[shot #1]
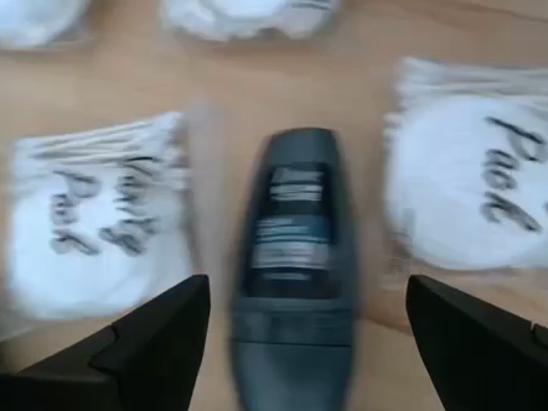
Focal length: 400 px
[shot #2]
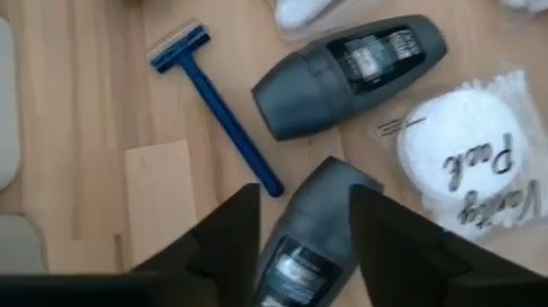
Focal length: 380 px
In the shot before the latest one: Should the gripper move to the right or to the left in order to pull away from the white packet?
Right
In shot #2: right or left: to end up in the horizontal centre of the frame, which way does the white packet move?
Left
